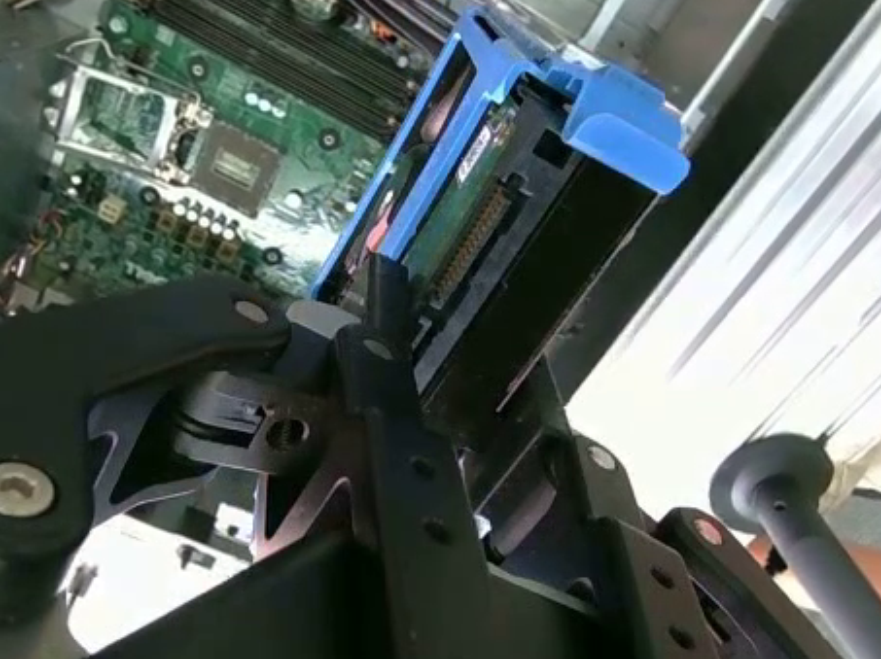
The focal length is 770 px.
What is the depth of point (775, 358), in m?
0.48
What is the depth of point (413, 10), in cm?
31.2
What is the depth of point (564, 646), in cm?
8.4
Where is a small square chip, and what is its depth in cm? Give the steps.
Location: (236, 166)
Endpoints: (198, 150), (271, 187)
Size in the image = sqrt((271 - 198)^2 + (187 - 150)^2) = 82 px
True size: about 4.3 cm
Depth = focal length * true size / size in the image = 770 * 4.3 / 82 = 40.4 cm
